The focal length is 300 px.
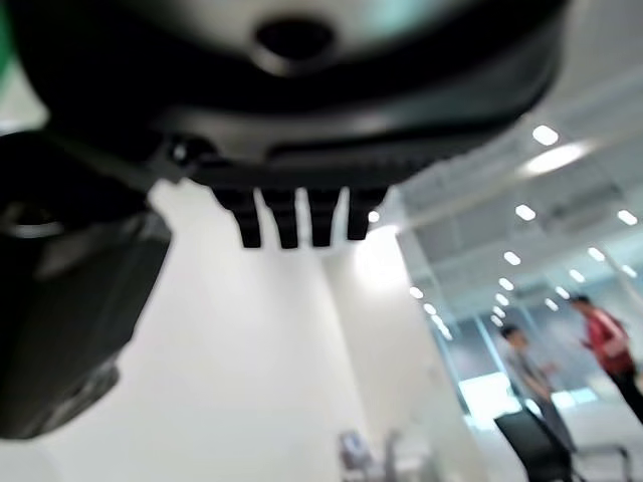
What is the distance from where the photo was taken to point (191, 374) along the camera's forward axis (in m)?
1.043

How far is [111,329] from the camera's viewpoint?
0.209ft

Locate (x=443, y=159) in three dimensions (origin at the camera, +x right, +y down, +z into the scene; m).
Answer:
(0.026, -0.019, 0.063)

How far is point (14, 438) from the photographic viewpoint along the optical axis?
0.064 meters

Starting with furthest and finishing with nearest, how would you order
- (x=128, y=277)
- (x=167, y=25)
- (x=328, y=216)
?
(x=328, y=216), (x=128, y=277), (x=167, y=25)

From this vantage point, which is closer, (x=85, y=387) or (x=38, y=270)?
(x=38, y=270)

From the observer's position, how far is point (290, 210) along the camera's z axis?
0.108 m

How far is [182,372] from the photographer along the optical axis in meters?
1.016

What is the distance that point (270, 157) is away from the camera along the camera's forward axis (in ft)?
0.198

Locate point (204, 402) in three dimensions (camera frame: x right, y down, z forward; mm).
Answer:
(-395, 521, 1045)

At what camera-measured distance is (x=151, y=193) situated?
0.064 metres

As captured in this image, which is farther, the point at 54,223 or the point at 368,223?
the point at 368,223

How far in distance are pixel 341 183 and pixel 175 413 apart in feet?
3.648

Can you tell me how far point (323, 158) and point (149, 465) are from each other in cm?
108.5

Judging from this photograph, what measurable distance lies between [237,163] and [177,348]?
1131 mm

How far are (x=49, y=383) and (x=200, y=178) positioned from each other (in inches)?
1.96

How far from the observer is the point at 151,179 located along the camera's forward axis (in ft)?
0.201

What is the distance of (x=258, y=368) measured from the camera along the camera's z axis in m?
1.327

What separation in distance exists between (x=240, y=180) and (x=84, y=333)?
43mm

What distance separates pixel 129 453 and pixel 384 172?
3.461 feet

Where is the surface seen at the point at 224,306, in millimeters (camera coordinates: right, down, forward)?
(-405, 238, 1294)

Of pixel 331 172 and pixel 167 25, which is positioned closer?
pixel 167 25

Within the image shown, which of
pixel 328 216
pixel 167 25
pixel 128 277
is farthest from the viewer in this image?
pixel 328 216
